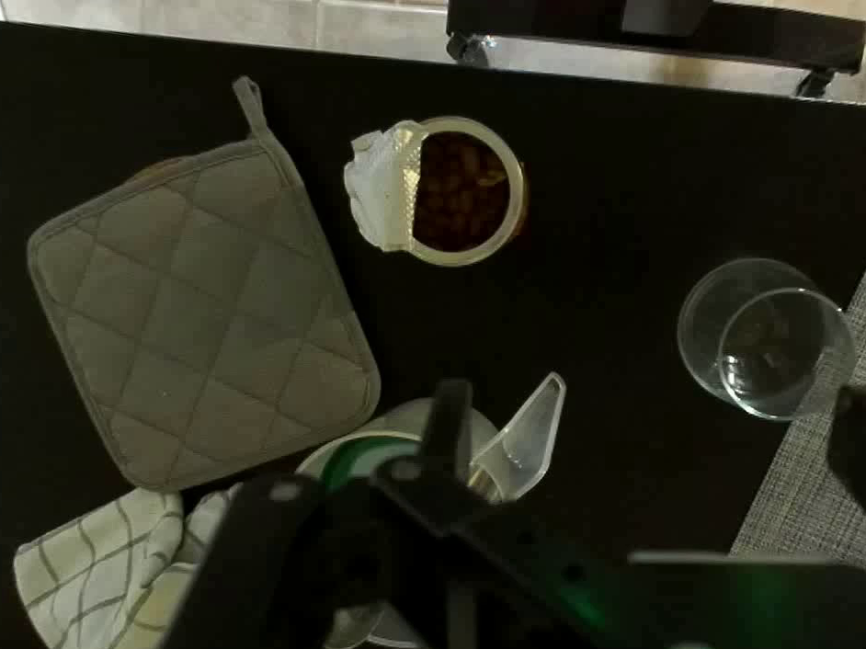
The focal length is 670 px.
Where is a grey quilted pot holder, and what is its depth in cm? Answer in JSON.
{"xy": [188, 278], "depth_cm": 45.2}
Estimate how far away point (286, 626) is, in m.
0.083
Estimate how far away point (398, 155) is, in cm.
37.8
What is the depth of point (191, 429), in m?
0.483
